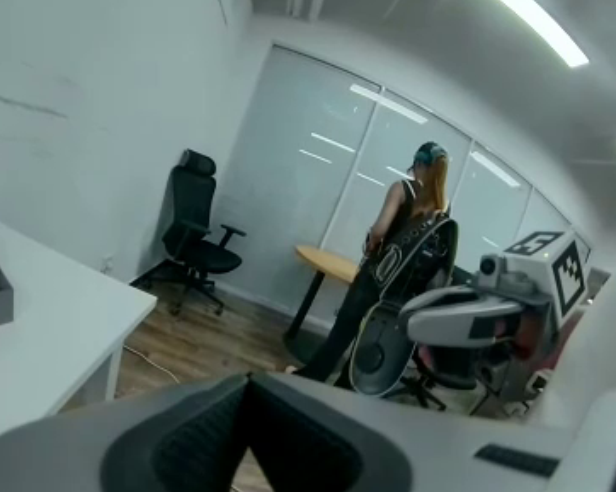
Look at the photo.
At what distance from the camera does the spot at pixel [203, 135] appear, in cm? That's 189.7 centimetres.
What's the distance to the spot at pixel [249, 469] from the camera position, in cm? 82.7 centimetres or so.
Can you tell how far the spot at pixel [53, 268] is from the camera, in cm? That's 33.4 centimetres.
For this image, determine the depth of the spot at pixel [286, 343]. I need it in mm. It's 1881 millimetres away.
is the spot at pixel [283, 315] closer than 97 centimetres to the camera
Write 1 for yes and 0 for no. 0
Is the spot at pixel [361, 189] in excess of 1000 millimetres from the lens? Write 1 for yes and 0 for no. 1
